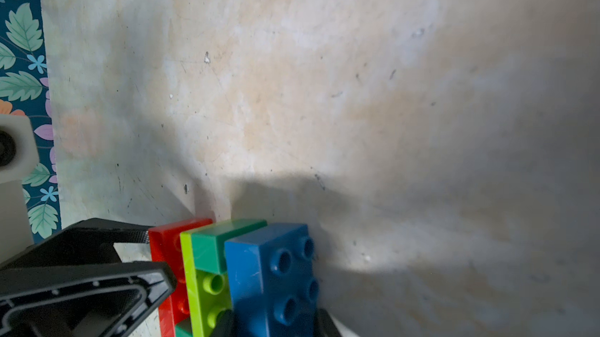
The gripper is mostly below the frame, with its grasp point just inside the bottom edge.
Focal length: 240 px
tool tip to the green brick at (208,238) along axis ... 14 millimetres
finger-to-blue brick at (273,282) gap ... 24 millimetres
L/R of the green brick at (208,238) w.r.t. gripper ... left
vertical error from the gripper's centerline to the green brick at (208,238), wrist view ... 27 millimetres up
